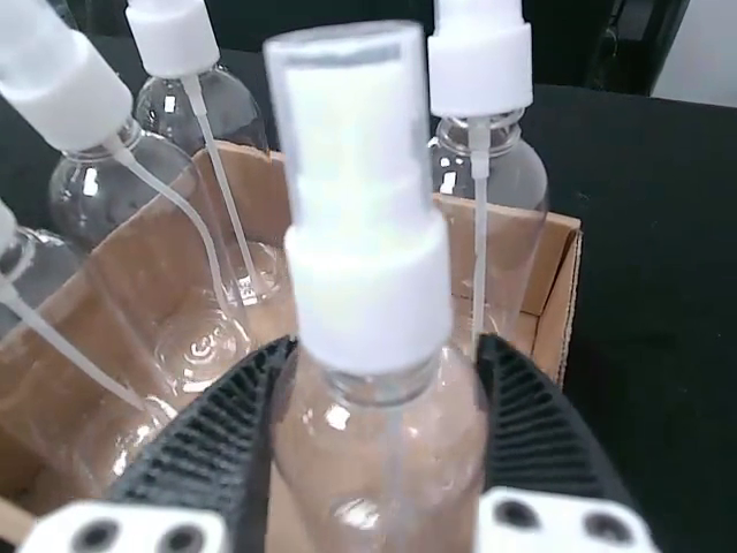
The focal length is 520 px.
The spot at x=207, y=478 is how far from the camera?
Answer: 0.086 m
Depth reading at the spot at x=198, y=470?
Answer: 0.087 m
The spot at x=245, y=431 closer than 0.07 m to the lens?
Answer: no
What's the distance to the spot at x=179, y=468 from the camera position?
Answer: 0.087 m
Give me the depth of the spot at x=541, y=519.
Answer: 0.075 m
